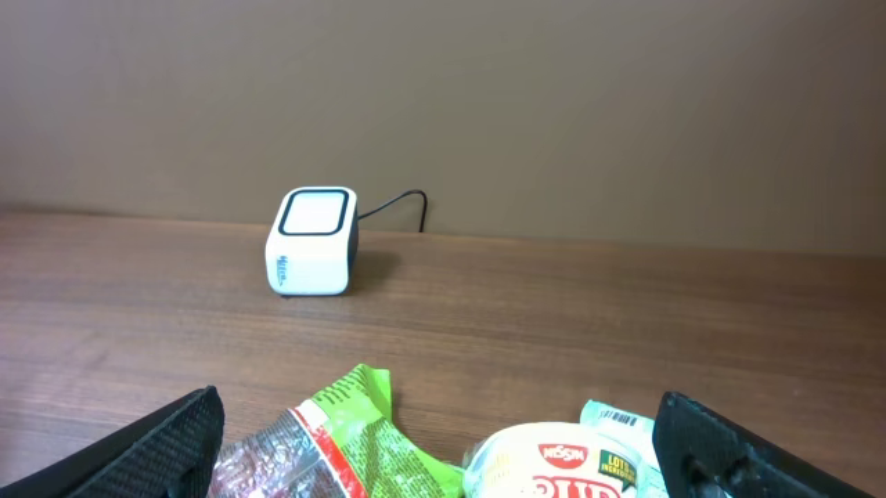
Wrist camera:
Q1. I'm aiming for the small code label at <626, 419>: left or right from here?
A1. right

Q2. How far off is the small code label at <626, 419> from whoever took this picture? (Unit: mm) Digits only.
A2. 292

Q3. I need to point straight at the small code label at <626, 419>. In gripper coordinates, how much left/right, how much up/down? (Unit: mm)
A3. 122 right; 152 down

